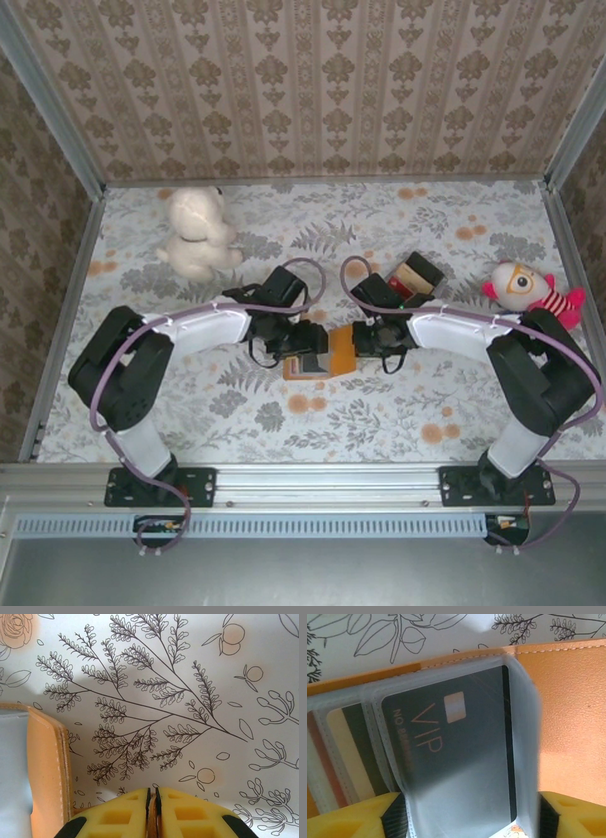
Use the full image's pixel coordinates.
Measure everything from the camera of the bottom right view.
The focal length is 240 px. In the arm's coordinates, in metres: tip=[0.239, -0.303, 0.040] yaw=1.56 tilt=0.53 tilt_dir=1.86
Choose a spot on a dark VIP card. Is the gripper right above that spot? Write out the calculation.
Dark VIP card: at (451, 751)
Going straight down, the gripper lands at: (457, 787)
Error right in the image ≈ -0.001 m
Error up in the image ≈ 0.017 m
Image right, in the arm's axes = (cos(yaw), sin(yaw)) = (cos(1.56), sin(1.56)) = (0.011, 1.000)
Image up, in the arm's axes = (-sin(yaw), cos(yaw)) = (-1.000, 0.011)
Move = error right · image right + error up · image up = -0.001 · (0.011, 1.000) + 0.017 · (-1.000, 0.011) = (-0.017, -0.001) m
Goal = tip + move = (0.239, -0.303) + (-0.017, -0.001) = (0.222, -0.304) m
Distance to move = √((-0.017)² + (-0.001)²) = 0.017 m
Lined up (within 0.02 m)? 0.017 < 0.02, so yes
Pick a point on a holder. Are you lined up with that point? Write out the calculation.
Holder: at (588, 720)
Going straight down, the gripper lands at: (457, 787)
Error right in the image ≈ 0.055 m
Error up in the image ≈ 0.026 m
Image right, in the arm's axes = (cos(yaw), sin(yaw)) = (cos(1.56), sin(1.56)) = (0.011, 1.000)
Image up, in the arm's axes = (-sin(yaw), cos(yaw)) = (-1.000, 0.011)
Move = error right · image right + error up · image up = 0.055 · (0.011, 1.000) + 0.026 · (-1.000, 0.011) = (-0.025, 0.055) m
Goal = tip + move = (0.239, -0.303) + (-0.025, 0.055) = (0.214, -0.248) m
Distance to move = √((-0.025)² + 0.055²) = 0.060 m
Lined up (within 0.02 m)? 0.060 ≥ 0.02, so no
